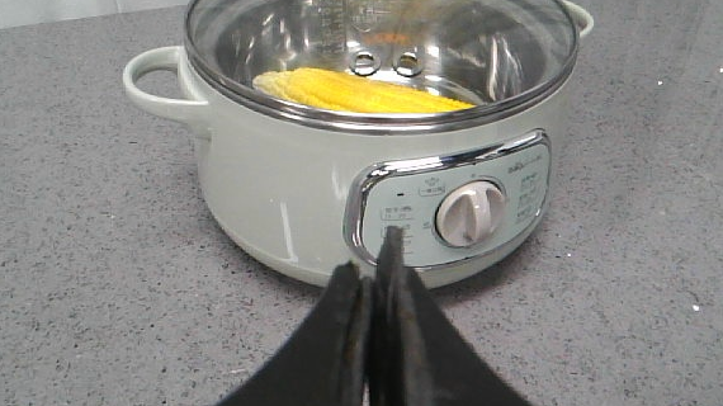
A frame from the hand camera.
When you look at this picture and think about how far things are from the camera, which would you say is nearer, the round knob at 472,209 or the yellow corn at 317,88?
The round knob
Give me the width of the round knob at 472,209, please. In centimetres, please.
4.1 cm
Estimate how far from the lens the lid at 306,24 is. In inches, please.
17.5 in
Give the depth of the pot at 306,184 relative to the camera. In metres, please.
0.318 m
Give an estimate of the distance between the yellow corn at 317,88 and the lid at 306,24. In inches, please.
2.5 in
